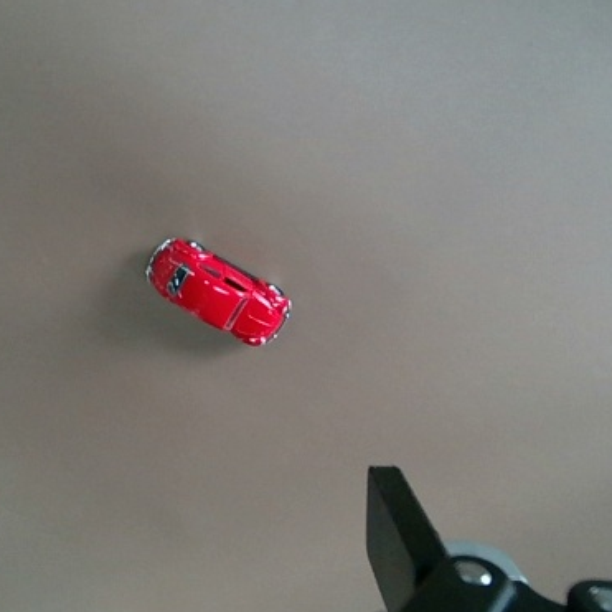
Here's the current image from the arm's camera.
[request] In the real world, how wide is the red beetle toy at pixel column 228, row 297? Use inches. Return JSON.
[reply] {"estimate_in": 1.9}
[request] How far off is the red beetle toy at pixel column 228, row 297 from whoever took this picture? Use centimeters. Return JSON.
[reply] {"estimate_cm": 45.7}
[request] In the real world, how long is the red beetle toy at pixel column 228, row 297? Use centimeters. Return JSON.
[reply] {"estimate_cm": 10.9}
